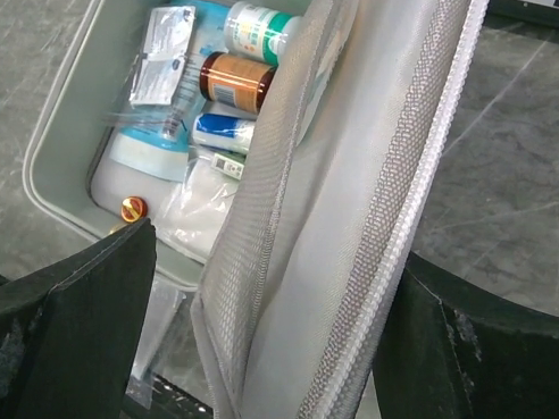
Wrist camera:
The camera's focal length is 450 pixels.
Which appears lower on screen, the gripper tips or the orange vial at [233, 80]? The gripper tips.
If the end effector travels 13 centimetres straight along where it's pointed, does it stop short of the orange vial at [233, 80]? Yes.
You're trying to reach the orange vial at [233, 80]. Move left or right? Left.
